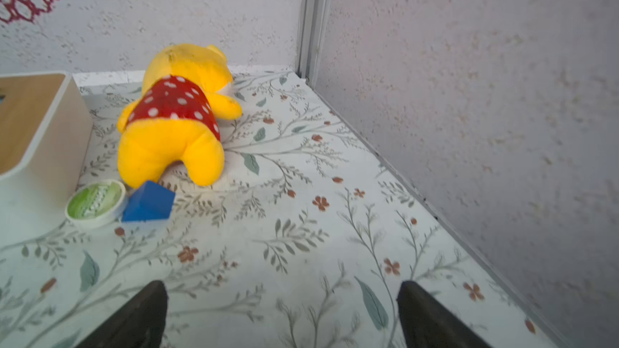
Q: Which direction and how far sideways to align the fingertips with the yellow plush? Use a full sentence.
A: The lateral shift required before the jaws line up with the yellow plush is 0.106 meters left.
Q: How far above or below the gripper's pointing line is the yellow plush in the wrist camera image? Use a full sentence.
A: To line the gripper up with the yellow plush in its own frame, it must move 0.014 meters up.
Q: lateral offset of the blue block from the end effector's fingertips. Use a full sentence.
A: I need to move sideways to line up with the blue block, and the move is 0.122 meters left.
